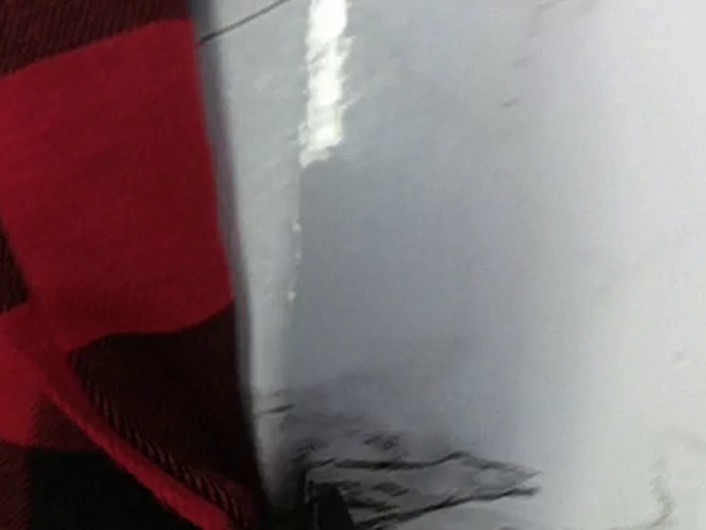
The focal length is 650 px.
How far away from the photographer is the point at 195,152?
3.67 inches

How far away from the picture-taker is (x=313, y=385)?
99 millimetres

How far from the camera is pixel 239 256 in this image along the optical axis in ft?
0.319

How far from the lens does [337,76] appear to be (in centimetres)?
9.5

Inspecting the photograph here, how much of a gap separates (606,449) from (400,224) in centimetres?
5.0

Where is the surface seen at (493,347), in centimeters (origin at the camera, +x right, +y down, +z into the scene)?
(2.1, 1.3, 9.8)

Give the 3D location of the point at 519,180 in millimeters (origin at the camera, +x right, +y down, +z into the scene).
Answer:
(25, -12, 96)

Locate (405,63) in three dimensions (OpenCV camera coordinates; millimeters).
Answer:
(8, -30, 95)

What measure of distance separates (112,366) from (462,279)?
5.4 centimetres

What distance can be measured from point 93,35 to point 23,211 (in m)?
0.029

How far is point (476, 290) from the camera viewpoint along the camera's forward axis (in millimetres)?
97

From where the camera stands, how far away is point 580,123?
9.5 cm

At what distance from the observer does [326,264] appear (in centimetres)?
9.7

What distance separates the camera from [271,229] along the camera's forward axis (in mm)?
97

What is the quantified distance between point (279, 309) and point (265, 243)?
10 mm

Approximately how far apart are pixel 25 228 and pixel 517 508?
0.089m

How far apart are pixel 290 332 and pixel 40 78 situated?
5.4cm

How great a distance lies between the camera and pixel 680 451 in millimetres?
99
